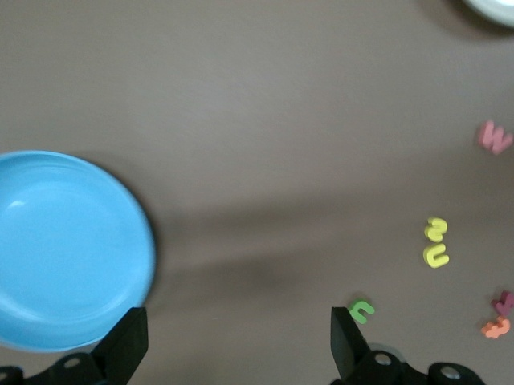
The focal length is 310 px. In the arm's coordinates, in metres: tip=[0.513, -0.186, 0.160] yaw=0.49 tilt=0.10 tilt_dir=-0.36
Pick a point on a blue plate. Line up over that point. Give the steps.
Blue plate: pixel (57, 249)
Where the gripper would land: (238, 229)
Error right in the image ≈ -0.183 m
Error up in the image ≈ -0.011 m
Image right, in the arm's axes = (cos(yaw), sin(yaw)) = (cos(0.49), sin(0.49)) = (0.882, 0.471)
Image up, in the arm's axes = (-sin(yaw), cos(yaw)) = (-0.471, 0.882)
Move = error right × image right + error up × image up = -0.183 × (0.882, 0.471) + (-0.011) × (-0.471, 0.882) = (-0.156, -0.096) m
Target = tip + move = (0.513, -0.186) + (-0.156, -0.096) = (0.357, -0.282) m
Distance to move = √((-0.156)² + (-0.096)²) = 0.183 m
Lined up before moving (within 0.02 m)? 0.183 ≥ 0.02, so no
